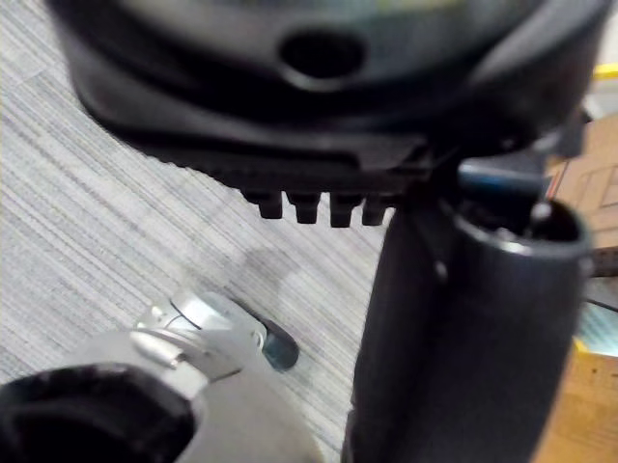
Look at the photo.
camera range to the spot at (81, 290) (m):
0.522
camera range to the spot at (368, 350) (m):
0.072
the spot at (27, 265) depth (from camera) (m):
0.500
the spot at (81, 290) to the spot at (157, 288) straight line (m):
0.123
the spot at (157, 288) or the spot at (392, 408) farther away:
spot at (157, 288)
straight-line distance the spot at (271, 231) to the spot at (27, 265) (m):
0.433
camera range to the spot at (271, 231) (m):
0.641
